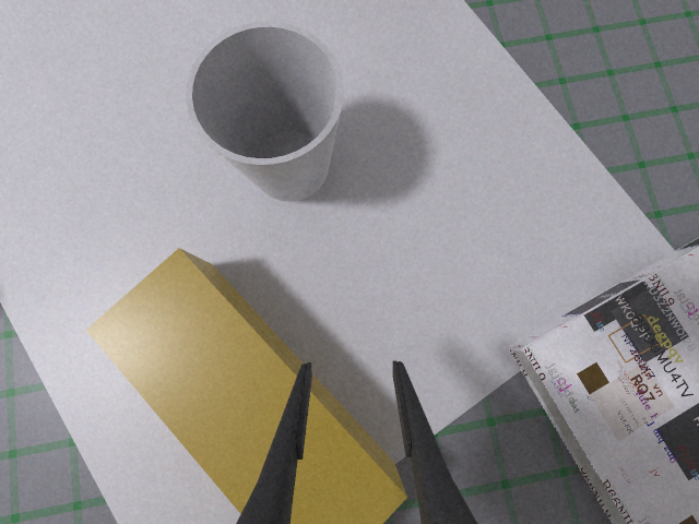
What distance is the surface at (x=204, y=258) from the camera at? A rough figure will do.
Estimated at 25 cm.
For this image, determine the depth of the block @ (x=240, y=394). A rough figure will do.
Roughly 19 cm from the viewpoint.
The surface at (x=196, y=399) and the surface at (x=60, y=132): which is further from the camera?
The surface at (x=60, y=132).
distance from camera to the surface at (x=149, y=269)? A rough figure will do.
25 cm, roughly.
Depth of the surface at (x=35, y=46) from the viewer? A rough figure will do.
Roughly 27 cm.
